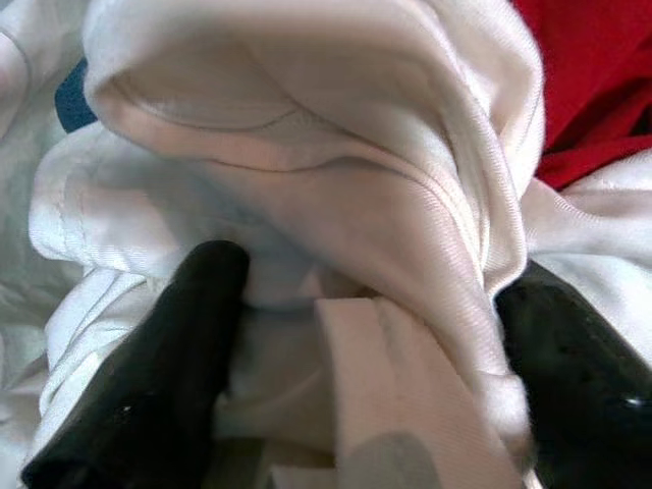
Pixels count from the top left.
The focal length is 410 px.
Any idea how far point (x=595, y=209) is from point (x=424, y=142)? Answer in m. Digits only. 0.057
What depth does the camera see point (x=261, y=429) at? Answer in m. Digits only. 0.066
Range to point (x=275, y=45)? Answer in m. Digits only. 0.067
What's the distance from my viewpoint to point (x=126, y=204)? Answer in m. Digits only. 0.101
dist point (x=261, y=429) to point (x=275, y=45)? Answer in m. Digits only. 0.062
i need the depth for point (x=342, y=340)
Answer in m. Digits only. 0.061
